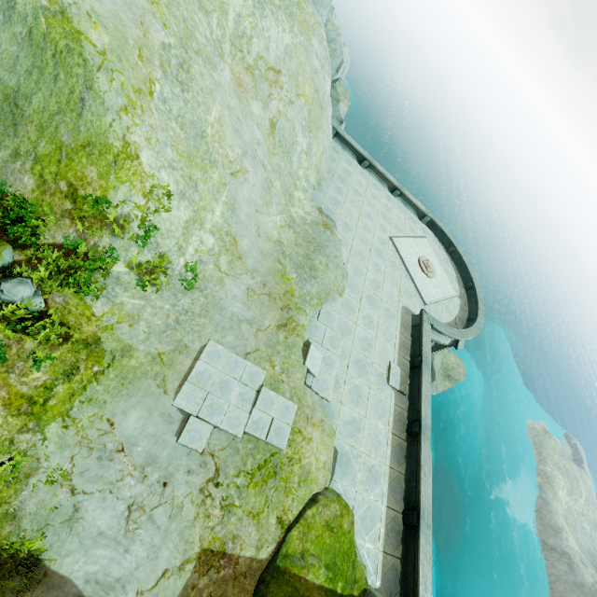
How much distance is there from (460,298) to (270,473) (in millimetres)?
21530

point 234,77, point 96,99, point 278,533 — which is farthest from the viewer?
point 234,77

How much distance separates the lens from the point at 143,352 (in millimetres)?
9008

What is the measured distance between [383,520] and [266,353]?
8217 mm

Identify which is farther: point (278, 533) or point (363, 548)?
point (363, 548)

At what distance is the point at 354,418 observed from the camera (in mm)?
13281

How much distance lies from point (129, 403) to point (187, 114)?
9603 millimetres

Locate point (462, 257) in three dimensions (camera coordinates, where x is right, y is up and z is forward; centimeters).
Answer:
(1452, 360, 2647)

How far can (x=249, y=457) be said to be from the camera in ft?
31.2

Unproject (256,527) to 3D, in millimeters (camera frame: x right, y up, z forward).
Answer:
(-1220, -6731, 8773)

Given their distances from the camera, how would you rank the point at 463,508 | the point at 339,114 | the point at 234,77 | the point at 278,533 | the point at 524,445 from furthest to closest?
1. the point at 524,445
2. the point at 463,508
3. the point at 339,114
4. the point at 234,77
5. the point at 278,533

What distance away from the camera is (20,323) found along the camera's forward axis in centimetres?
704

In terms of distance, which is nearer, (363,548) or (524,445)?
(363,548)

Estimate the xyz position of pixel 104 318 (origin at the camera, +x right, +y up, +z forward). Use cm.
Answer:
(-558, -58, 857)

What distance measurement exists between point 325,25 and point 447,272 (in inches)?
866

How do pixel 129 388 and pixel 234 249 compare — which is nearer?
pixel 129 388

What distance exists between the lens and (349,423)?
13000mm

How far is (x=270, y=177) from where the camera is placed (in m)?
14.9

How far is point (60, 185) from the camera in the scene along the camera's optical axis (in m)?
8.23

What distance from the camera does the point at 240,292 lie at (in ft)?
39.3

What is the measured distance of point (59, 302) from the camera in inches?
305

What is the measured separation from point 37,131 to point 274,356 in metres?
9.55

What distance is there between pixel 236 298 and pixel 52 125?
716cm
